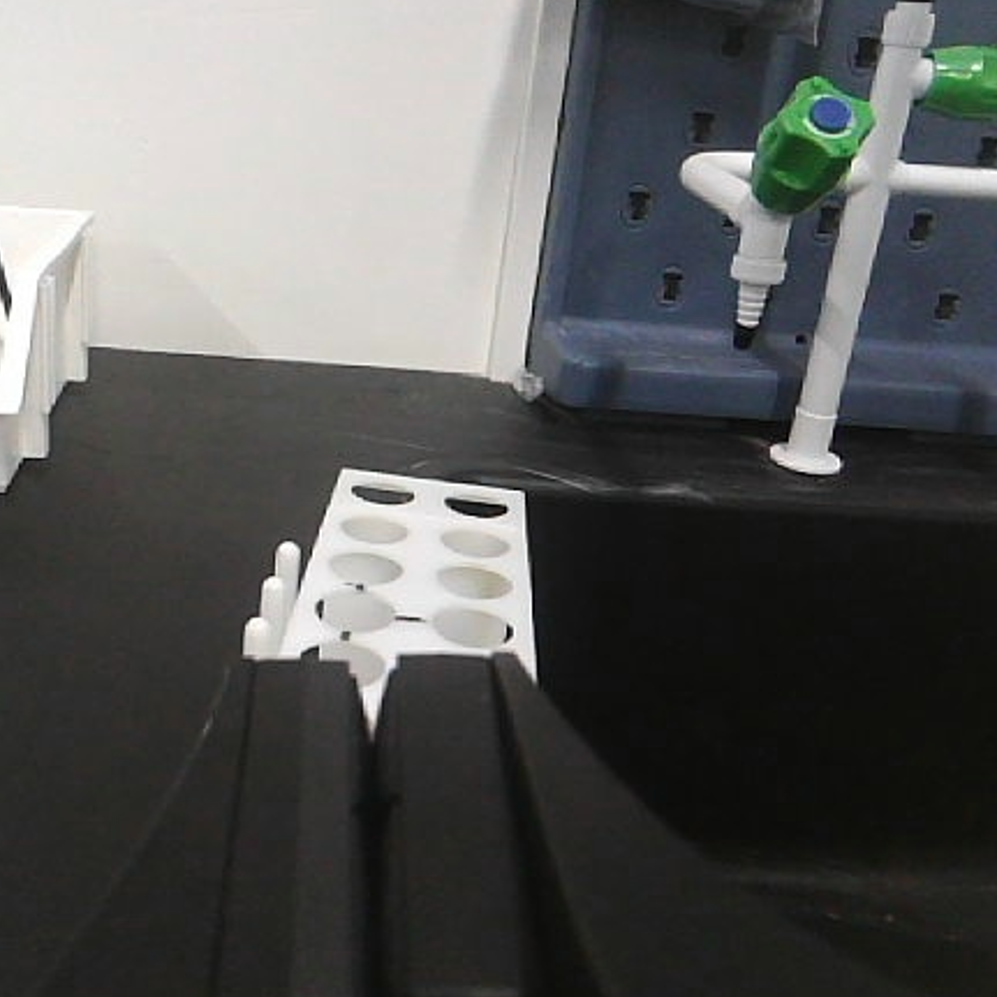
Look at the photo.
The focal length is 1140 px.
What translation vector, in millimetres, points from the camera to the green knob? Axes: x right, y down, z forward.
Answer: (184, -127, 478)
